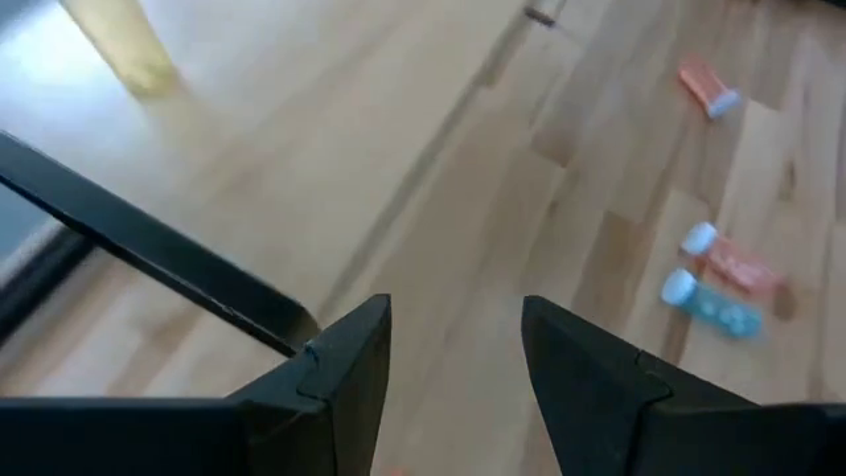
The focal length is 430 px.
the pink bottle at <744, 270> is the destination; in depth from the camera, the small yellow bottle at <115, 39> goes farther
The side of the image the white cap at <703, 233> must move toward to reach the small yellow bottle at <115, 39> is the left.
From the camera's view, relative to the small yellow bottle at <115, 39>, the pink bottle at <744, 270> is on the right.
